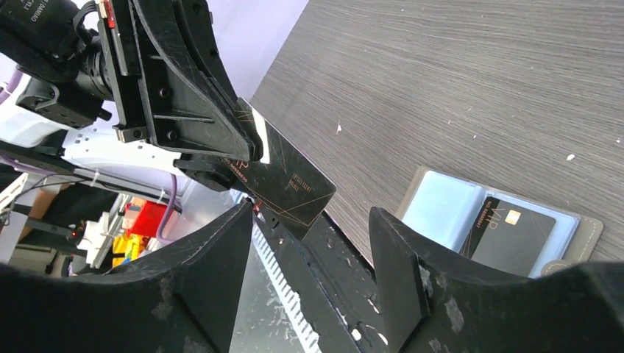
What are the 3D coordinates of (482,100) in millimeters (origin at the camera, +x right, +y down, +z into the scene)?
(169, -78, 318)

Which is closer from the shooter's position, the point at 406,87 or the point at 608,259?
the point at 608,259

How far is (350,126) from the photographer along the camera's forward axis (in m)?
0.45

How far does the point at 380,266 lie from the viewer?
0.386 ft

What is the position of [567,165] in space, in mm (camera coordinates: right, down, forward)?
(201, -10, 249)

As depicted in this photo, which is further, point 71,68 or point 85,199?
point 85,199

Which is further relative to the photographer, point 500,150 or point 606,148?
point 500,150

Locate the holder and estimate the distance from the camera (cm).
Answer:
(452, 209), 29.4 cm

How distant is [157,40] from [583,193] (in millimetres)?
316

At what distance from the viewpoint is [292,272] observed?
0.43 m

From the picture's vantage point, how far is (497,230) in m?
0.26

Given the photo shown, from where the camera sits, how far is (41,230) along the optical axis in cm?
113.6

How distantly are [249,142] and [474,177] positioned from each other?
0.22 metres

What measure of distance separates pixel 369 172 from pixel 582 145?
0.680 ft

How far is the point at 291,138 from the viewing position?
546 mm

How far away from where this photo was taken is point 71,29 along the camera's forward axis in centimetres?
23.5

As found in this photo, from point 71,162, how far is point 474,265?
58.3cm

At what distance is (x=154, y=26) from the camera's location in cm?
19.1
